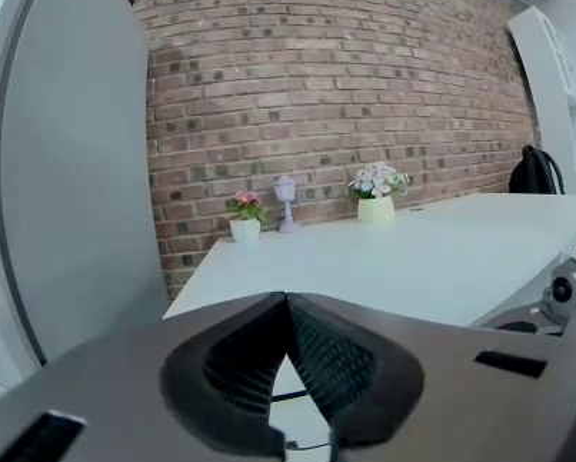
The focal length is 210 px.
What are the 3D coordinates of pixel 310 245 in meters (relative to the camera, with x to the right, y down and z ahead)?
(0.059, 0.038, 0.567)

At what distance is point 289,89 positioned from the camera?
0.682 meters

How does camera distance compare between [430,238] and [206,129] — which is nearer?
[430,238]

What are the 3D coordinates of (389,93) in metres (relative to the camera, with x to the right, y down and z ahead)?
(0.433, -0.559, 0.740)

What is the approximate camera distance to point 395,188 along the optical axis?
668 mm

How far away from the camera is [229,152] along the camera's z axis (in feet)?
2.297

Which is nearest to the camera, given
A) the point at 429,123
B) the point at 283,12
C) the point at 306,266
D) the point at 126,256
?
the point at 306,266

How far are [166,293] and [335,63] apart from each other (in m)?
1.058

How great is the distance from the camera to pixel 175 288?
76.5cm

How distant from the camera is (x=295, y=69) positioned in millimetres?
667

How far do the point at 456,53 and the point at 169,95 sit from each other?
145.4 cm

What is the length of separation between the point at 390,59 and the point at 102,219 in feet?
3.834

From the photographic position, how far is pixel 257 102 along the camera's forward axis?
67.6 centimetres

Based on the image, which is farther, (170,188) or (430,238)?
(170,188)

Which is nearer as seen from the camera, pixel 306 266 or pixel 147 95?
pixel 306 266

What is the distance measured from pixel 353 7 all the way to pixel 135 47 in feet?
3.039

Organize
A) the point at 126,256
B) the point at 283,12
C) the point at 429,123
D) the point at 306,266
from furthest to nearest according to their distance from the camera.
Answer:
the point at 429,123 > the point at 283,12 > the point at 126,256 > the point at 306,266

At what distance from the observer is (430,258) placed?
0.371m

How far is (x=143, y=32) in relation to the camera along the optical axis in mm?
460

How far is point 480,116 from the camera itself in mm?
841

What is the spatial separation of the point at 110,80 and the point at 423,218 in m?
0.985

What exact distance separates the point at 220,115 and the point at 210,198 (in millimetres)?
296

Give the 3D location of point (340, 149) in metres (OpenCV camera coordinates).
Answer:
(0.200, -0.300, 0.757)
